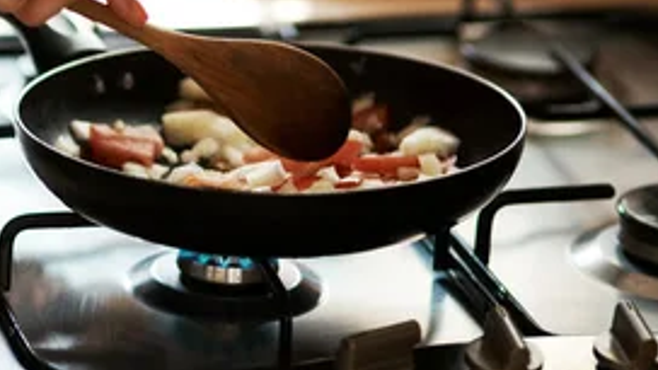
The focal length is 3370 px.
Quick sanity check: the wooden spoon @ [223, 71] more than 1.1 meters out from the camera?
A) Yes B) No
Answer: A
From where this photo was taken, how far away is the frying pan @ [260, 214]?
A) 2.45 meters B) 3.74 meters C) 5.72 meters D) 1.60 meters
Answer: D
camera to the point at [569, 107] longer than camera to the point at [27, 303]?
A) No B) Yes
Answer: B
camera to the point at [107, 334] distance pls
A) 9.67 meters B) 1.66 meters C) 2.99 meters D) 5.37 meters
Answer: B
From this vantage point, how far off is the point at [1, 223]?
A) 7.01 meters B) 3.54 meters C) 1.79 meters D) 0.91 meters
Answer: C
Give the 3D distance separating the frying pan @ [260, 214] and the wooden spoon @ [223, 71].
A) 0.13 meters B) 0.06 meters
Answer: A
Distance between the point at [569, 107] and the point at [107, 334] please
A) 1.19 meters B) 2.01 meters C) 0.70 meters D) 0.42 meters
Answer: D
